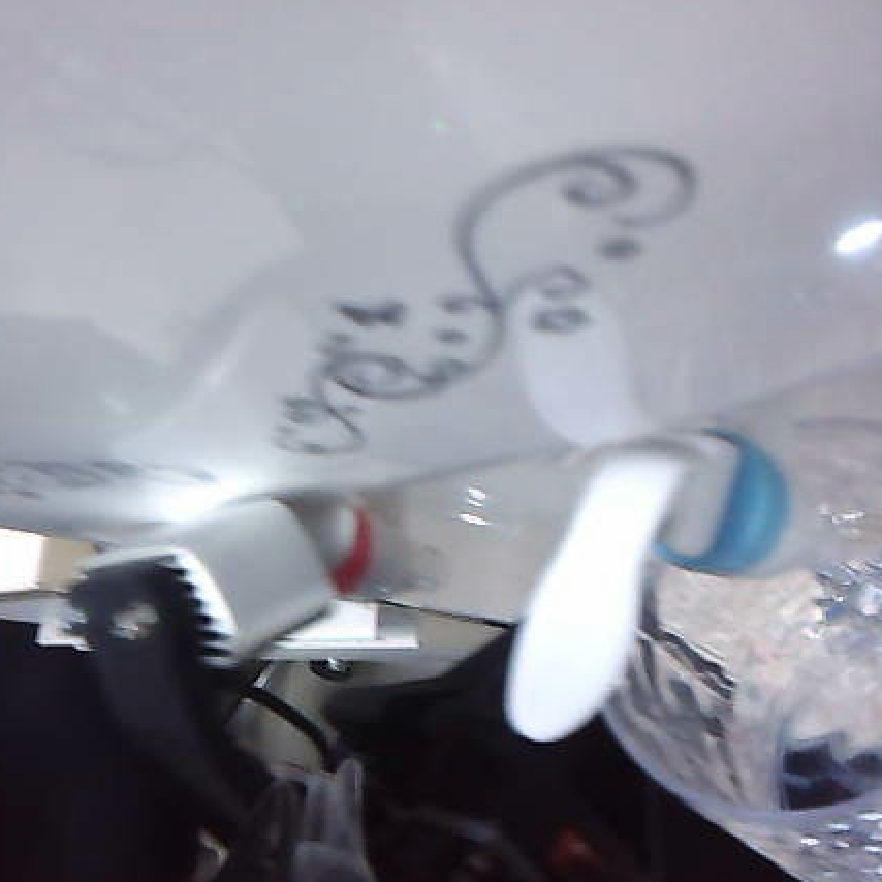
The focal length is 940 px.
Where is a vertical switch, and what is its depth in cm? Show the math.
Location: (587, 608)
Edges: (540, 743), (637, 451)
Apparent span = √((637 − 540)² + (743 − 451)²) = 308 px
Actual span ≈ 4.9 cm
Distance = focal length × actual span ÷ apparent span = 940 × 4.9 ÷ 308 = 15.0 cm
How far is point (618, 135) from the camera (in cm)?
7.3
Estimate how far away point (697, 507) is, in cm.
15.2
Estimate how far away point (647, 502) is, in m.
0.149
